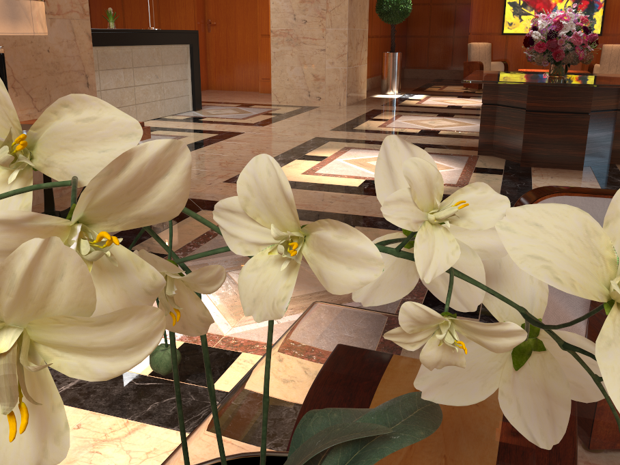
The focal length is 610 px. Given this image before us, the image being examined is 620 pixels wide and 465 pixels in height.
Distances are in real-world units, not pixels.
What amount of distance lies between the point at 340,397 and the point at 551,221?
0.85 meters

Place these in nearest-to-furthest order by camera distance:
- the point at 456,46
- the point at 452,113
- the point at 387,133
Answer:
1. the point at 387,133
2. the point at 452,113
3. the point at 456,46

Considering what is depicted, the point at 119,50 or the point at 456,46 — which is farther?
the point at 456,46

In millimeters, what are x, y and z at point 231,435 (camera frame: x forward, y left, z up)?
(999, 126, -328)

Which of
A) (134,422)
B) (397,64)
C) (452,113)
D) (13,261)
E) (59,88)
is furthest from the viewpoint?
(397,64)

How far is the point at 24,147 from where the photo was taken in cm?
35

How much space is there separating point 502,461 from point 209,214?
313 centimetres

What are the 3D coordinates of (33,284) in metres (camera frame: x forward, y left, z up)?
(0.25, 0.11, -0.02)

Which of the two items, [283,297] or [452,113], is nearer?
[283,297]

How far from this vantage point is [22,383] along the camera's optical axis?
257 millimetres

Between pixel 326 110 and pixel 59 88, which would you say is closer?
pixel 59 88

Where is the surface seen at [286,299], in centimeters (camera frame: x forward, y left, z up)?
(32, 1, -4)

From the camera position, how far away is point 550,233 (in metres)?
0.31

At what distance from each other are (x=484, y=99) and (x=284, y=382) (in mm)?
5032

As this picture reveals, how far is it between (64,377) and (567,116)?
450cm

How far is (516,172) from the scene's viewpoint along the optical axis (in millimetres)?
5087

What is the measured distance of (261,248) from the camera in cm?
33

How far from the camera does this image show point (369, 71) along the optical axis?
12.2 meters

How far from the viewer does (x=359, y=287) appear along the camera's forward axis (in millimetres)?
293

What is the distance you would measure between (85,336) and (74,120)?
0.51 feet

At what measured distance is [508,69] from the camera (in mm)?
13035

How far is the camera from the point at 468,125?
7708mm

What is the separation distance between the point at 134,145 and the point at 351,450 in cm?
39
